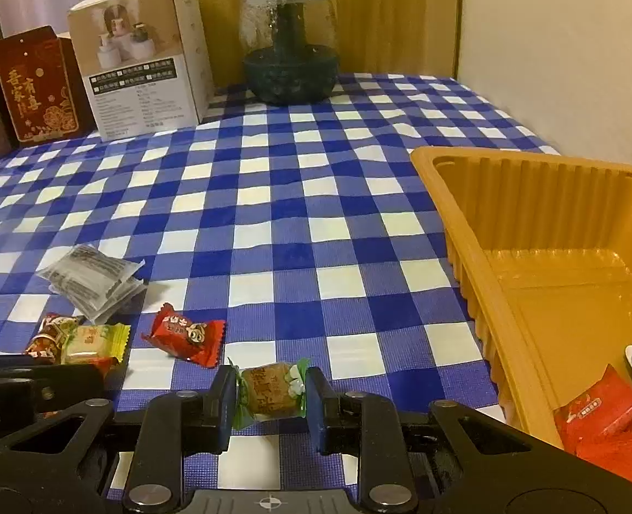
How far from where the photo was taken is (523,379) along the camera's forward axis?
0.122 metres

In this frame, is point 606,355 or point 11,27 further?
point 11,27

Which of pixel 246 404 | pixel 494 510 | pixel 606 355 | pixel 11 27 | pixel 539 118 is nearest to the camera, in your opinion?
pixel 494 510

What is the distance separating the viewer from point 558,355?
0.205 metres

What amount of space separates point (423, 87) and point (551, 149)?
23.3 cm

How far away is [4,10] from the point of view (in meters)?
0.997

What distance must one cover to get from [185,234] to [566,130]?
16.76 inches

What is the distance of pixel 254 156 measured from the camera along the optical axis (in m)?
0.396

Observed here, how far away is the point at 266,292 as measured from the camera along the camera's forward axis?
25.0cm

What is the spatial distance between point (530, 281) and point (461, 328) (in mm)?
72

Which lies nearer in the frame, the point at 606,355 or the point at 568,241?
the point at 606,355

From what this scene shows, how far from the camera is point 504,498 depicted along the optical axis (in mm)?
53

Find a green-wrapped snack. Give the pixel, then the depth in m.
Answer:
[269, 390], 0.134 m

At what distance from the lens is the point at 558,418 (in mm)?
155

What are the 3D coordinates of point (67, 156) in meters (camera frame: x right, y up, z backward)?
(-0.306, 0.131, -0.435)

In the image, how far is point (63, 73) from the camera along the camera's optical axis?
0.423m

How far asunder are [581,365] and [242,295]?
213 millimetres

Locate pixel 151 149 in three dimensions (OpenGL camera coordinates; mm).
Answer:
(-182, 123, -424)

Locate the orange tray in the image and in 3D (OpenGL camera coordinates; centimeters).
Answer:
[461, 250], at (6.5, 0.4, -17.5)
